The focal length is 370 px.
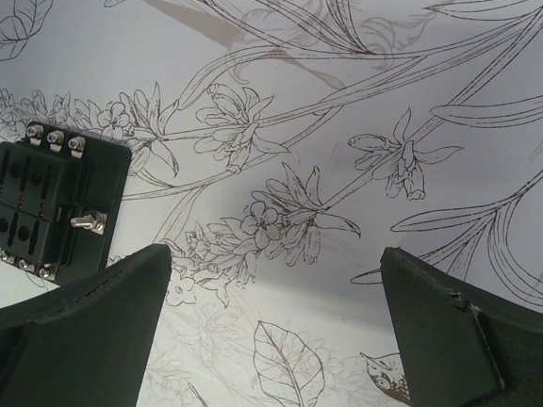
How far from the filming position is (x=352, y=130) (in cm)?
16.8

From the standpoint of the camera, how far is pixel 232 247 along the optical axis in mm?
185

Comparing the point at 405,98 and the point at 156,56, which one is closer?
the point at 405,98

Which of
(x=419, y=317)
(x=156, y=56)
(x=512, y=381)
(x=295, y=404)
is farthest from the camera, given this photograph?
(x=156, y=56)

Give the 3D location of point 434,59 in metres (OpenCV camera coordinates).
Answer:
(0.070, -0.062, 0.158)

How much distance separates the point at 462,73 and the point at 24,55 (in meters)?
0.24

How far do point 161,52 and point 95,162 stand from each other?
6.9 centimetres

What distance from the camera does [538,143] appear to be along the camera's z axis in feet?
0.48

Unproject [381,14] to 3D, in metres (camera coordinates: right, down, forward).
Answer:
(0.049, -0.085, 0.165)

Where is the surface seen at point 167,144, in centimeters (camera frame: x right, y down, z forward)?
(-5.4, -3.1, 19.6)

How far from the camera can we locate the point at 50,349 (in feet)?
0.23

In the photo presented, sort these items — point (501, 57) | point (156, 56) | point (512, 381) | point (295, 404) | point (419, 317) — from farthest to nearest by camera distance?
point (156, 56), point (295, 404), point (501, 57), point (419, 317), point (512, 381)

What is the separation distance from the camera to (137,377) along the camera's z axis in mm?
114

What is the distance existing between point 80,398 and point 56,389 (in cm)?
1.2

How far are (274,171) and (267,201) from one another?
0.01 m

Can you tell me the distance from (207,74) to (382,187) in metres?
0.10

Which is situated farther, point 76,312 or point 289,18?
point 289,18

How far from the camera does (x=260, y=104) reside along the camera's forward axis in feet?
0.59

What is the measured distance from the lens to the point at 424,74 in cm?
15.9

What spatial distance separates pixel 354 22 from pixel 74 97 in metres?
0.16

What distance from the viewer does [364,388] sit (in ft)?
0.54

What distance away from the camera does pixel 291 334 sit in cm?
17.5
